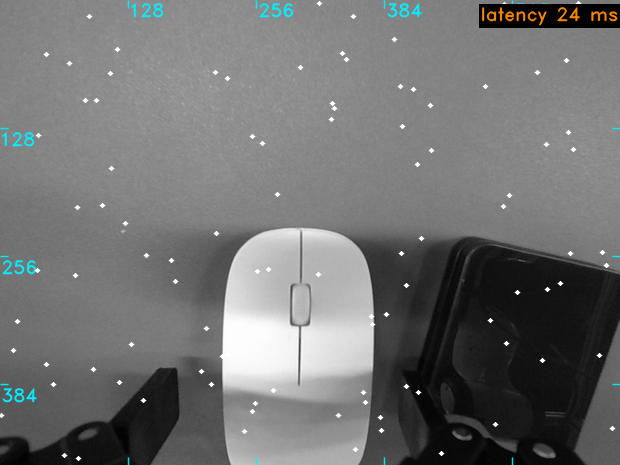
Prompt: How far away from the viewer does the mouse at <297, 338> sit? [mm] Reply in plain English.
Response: The depth is 144 mm.

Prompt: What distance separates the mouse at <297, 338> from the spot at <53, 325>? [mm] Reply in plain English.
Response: roughly 101 mm

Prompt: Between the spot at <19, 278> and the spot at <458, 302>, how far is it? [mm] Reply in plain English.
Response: That's roughly 175 mm.

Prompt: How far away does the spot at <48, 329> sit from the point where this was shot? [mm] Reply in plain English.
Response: It's about 153 mm away.

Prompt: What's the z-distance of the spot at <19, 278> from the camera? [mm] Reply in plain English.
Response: Close to 148 mm.

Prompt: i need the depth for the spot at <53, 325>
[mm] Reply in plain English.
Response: That's 153 mm.

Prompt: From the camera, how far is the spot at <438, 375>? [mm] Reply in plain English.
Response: The depth is 153 mm.

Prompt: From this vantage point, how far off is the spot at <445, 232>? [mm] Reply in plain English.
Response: Approximately 159 mm.

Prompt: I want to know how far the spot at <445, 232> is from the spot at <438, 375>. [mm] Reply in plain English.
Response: I'd say 59 mm.

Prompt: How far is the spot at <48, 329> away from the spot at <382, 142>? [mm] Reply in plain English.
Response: About 156 mm.

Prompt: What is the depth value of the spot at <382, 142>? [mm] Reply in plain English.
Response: Depth: 151 mm.

